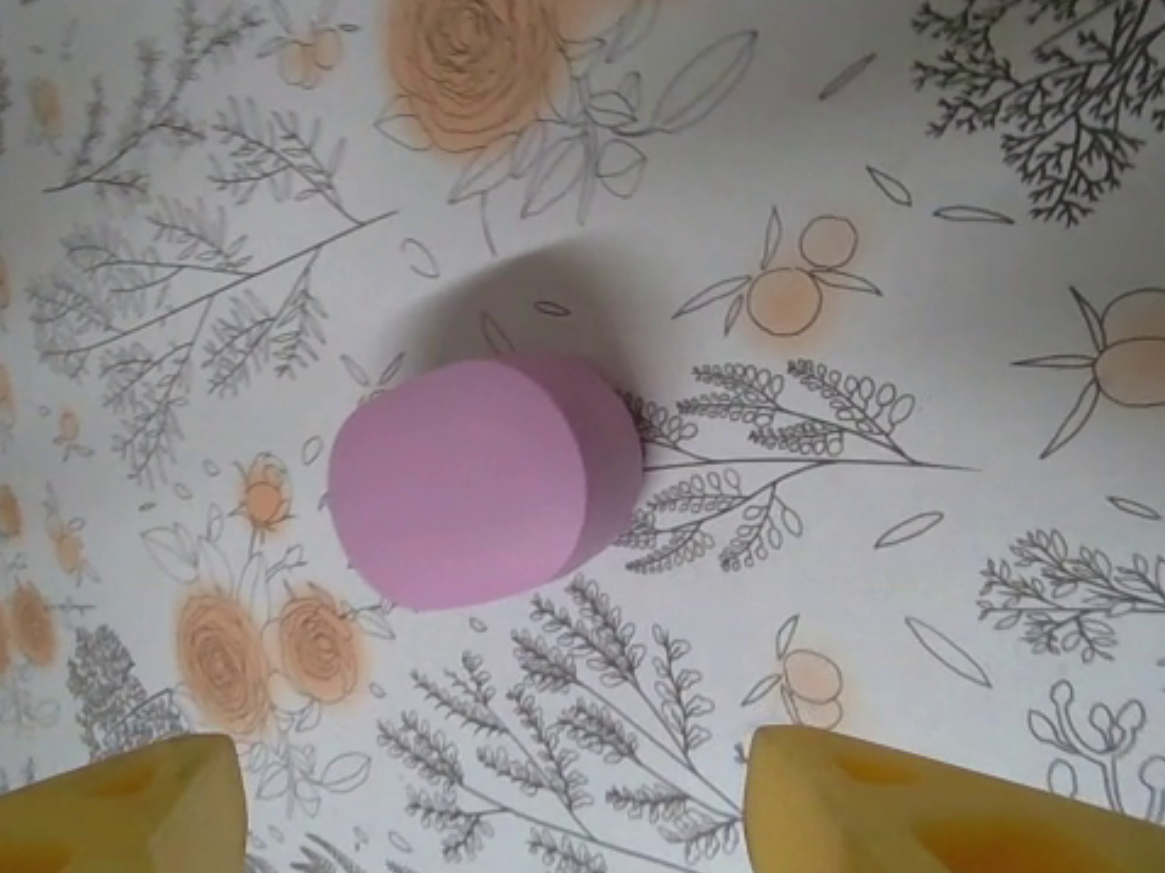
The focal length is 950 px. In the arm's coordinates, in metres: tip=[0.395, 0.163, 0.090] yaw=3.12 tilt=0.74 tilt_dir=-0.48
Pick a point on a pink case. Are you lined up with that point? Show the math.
Pink case: pixel (482, 477)
Spot straight below the gripper: (792, 582)
Offset right in the image ≈ -0.041 m
Offset up in the image ≈ 0.017 m
Image right, in the arm's axes = (cos(yaw), sin(yaw)) = (cos(3.12), sin(3.12)) = (-1.000, 0.022)
Image up, in the arm's axes = (-sin(yaw), cos(yaw)) = (-0.022, -1.000)
Move = offset right × image right + offset up × image up = -0.041 × (-1.000, 0.022) + 0.017 × (-0.022, -1.000) = (0.041, -0.018) m
New position = tip + move = (0.395, 0.163) + (0.041, -0.018) = (0.436, 0.145) m
Length of the move = √(0.041² + (-0.018)²) = 0.045 m
Lined up (within 0.02 m)? 0.045 ≥ 0.02, so no
